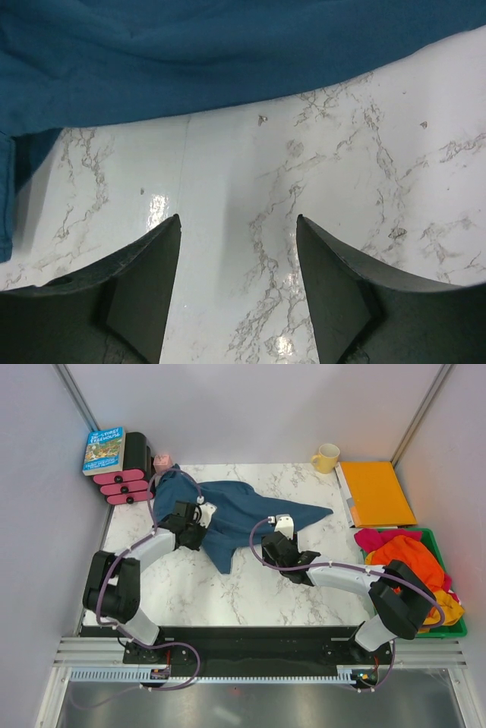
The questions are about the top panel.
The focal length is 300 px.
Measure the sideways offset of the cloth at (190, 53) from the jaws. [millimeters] 33 mm left
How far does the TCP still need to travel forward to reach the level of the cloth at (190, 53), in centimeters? 12.0 cm
